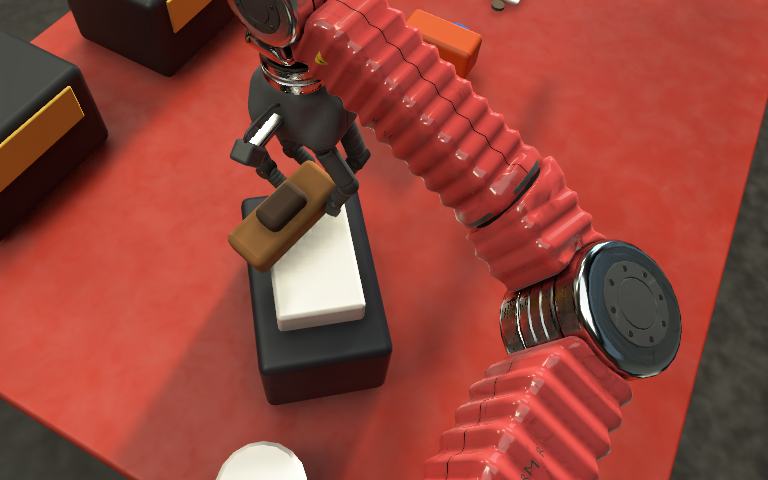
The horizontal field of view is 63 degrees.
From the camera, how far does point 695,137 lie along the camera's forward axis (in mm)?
1000

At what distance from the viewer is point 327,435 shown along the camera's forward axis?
0.709m

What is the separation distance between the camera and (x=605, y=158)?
96.1 cm

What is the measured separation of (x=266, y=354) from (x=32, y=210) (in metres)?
0.427

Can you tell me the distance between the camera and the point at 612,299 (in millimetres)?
413

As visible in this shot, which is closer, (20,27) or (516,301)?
(516,301)

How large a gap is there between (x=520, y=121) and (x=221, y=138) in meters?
0.464

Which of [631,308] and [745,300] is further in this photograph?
[745,300]

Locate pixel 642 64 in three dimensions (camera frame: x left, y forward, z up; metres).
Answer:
(-0.449, 1.080, 0.305)

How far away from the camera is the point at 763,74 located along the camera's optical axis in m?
1.092

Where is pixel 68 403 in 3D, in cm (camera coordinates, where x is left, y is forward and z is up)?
(35.8, 70.4, -18.5)

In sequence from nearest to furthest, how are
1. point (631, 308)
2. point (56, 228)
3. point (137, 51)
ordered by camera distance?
point (631, 308) < point (56, 228) < point (137, 51)

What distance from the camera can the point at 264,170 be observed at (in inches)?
24.51

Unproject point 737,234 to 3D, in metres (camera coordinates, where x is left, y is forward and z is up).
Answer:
(-1.041, 1.830, 0.016)

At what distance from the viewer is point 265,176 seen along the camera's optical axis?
63.0 centimetres

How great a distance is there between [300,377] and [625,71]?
30.87 inches

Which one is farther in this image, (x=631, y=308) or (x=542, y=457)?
(x=631, y=308)

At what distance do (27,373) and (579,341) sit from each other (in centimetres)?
63.1

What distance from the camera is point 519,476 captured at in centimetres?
34.8

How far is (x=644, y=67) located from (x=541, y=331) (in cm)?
81.2

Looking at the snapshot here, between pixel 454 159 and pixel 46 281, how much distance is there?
0.598m

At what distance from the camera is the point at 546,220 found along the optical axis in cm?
43.0

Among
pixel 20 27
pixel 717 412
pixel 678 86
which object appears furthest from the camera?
pixel 20 27
